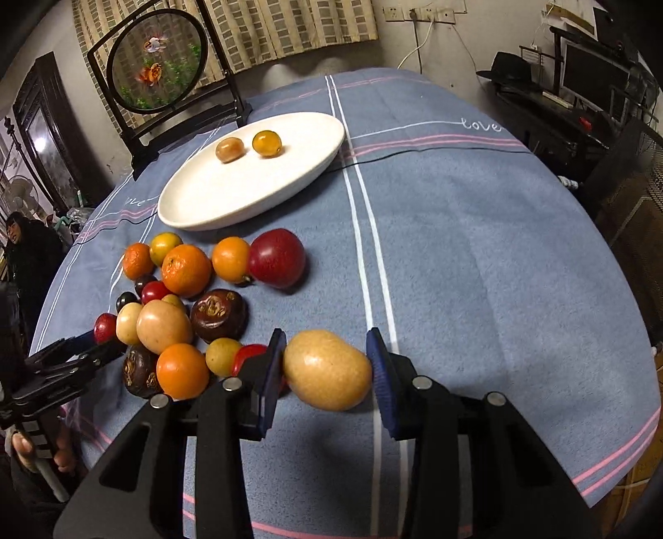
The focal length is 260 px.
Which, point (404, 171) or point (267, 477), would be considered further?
point (404, 171)

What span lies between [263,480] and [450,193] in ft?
0.829

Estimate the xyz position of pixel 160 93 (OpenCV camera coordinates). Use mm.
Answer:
(-427, -452, 420)

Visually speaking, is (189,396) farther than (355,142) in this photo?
No

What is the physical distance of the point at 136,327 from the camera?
0.149m

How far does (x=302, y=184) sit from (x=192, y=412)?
20.3 centimetres

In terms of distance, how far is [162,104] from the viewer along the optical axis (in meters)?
0.446

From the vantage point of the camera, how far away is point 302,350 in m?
0.099

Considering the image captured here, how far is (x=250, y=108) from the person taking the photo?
55.5cm

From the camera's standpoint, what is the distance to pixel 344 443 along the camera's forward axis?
0.112 m

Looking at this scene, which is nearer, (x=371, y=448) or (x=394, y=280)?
(x=371, y=448)

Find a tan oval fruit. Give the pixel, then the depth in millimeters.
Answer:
[327,368], 93 millimeters

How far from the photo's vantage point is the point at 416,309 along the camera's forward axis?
0.147 metres

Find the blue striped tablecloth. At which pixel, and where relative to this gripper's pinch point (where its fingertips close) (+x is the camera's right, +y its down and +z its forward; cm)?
[476, 231], offset (11.0, -6.6, 3.7)

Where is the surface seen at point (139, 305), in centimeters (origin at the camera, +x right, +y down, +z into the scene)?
(-16.5, 3.0, 17.7)

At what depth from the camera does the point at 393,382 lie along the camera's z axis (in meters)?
0.078

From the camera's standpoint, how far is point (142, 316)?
148mm

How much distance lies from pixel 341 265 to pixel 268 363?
104 mm

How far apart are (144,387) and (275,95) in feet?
2.309
